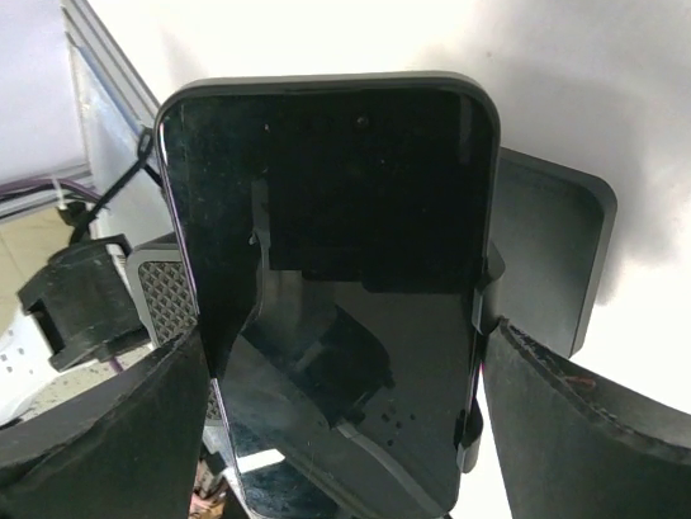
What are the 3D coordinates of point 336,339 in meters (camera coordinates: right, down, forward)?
(-0.002, 0.020, 0.136)

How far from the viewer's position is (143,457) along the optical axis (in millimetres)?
86

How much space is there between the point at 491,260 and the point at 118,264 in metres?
0.346

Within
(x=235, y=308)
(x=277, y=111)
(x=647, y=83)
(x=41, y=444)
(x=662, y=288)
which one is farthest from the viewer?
(x=662, y=288)

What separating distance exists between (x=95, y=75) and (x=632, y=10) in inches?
19.74

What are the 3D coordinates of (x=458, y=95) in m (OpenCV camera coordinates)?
(0.022, -0.032, 0.105)

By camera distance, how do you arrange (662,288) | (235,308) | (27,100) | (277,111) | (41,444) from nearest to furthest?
(41,444) → (277,111) → (235,308) → (662,288) → (27,100)

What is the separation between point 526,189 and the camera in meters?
0.179

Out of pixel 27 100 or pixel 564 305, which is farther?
pixel 27 100

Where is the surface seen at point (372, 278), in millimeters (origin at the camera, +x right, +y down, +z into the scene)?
(6, 4, 127)

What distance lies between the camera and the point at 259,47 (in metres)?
0.300

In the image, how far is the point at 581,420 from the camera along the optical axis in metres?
0.091

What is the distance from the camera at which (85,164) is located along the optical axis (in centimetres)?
69.1

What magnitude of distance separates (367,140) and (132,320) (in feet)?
1.079

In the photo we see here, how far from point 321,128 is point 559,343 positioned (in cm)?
13.2

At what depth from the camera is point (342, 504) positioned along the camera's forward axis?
0.169m

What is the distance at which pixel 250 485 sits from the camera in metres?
0.169

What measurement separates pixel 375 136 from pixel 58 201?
690 millimetres

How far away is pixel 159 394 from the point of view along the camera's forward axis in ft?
0.320

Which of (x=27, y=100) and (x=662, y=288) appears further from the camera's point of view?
(x=27, y=100)

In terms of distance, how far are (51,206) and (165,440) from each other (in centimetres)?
68.7

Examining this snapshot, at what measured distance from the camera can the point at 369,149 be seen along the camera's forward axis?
112mm
